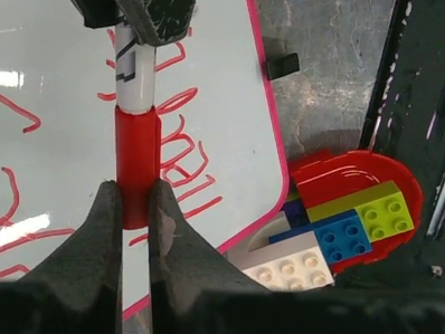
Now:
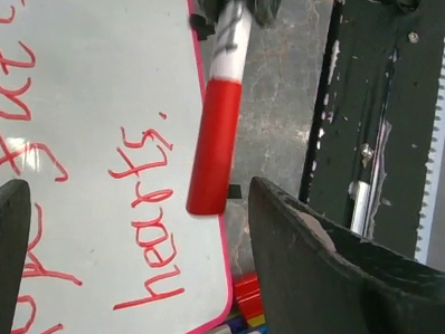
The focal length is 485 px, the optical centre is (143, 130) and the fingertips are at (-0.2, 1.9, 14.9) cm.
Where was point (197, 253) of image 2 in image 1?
[237, 151]
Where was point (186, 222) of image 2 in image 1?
[219, 121]
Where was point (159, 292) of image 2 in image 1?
[187, 210]
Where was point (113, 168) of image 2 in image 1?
[104, 89]
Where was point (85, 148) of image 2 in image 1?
[58, 77]
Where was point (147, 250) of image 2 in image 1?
[166, 170]
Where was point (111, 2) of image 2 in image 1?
out of view
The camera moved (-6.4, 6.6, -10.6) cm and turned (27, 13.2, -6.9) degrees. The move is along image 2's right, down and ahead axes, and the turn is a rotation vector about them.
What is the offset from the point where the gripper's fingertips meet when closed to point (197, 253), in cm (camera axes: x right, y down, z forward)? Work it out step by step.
Match in image 1: (237, 151)
Lens distortion: small
With the camera's turn undone = (237, 151) rotated by (-27, -13.2, 6.9) degrees = (109, 408)
Shift in y = 408 - 253 = 155 px
Pixels from centre = 408 - 130 = 278 px
Depth = (focal length * move down - pixels from centre * move ahead) / shift = (485 * 6.6 - 278 * (-10.6)) / 155 = (3201 - (-2946.8)) / 155 = 6147.8 / 155 = 39.7 cm
Right of the camera = (x - centre x) * depth / focal length = (197 - 143) * 39.7 / 485 = 4.4 cm
Down from the camera = (y - centre y) * depth / focal length = (253 - 130) * 39.7 / 485 = 10.1 cm
Offset = (right, down, depth) - fingertips = (4.4, 10.1, 39.7) - (-0.2, 1.9, 14.9) = (4.6, 8.2, 24.8) cm
Would closing now pinch that exact spot? no
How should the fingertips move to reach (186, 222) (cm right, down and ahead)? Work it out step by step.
Match in image 1: (219, 121)
Lens distortion: small
With the camera's turn undone = (219, 121) rotated by (-27, -13.2, 6.9) degrees = (92, 369)
Shift in y = 369 - 222 = 147 px
Pixels from centre = 369 - 130 = 239 px
Depth = (focal length * move down - pixels from centre * move ahead) / shift = (485 * 6.6 - 239 * (-10.6)) / 147 = (3201 - (-2533.4)) / 147 = 5734.4 / 147 = 39.0 cm
Right of the camera = (x - centre x) * depth / focal length = (186 - 143) * 39.0 / 485 = 3.5 cm
Down from the camera = (y - centre y) * depth / focal length = (222 - 130) * 39.0 / 485 = 7.4 cm
Offset = (right, down, depth) - fingertips = (3.5, 7.4, 39.0) - (-0.2, 1.9, 14.9) = (3.7, 5.5, 24.1) cm
Would closing now pinch that exact spot? no
